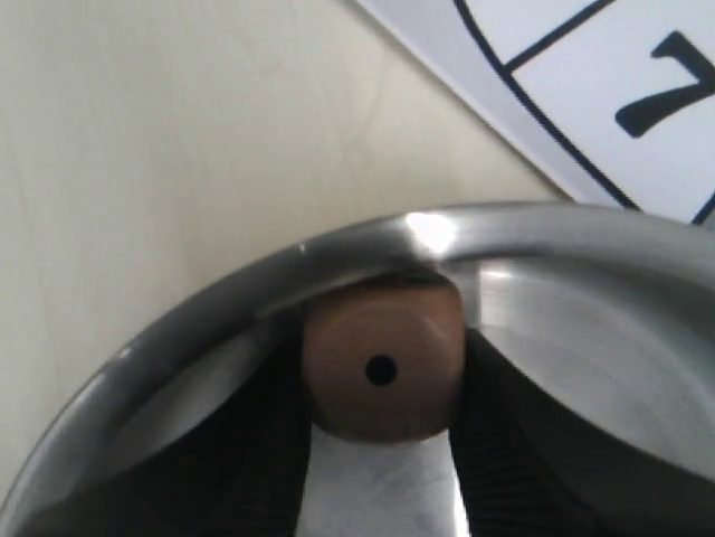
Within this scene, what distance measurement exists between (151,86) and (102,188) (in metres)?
0.025

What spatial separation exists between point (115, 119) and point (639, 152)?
4.53 inches

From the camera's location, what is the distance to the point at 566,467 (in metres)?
0.065

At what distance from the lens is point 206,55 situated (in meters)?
0.119

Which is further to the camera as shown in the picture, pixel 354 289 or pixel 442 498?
pixel 442 498

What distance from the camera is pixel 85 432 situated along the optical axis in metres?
0.099

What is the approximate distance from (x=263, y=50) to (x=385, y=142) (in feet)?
0.108

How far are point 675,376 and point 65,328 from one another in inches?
5.47

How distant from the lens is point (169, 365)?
0.100 meters

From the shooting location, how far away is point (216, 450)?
72mm

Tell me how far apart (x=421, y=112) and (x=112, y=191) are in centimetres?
7.0

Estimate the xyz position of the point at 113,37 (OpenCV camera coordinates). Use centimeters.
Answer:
(-5.2, -4.4, 11.8)

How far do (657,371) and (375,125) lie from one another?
0.280 ft

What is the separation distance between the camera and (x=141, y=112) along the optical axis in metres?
0.120

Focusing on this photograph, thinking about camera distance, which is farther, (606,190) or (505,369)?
(606,190)

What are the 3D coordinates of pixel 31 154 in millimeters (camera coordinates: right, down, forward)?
(-70, -20, 120)

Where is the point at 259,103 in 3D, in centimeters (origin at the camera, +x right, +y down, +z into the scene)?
(-2.1, -3.1, 12.1)

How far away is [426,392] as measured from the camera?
0.099 metres

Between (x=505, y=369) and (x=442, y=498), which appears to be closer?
(x=505, y=369)

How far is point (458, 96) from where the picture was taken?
12.1cm

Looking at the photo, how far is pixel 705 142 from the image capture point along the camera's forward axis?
0.123 m
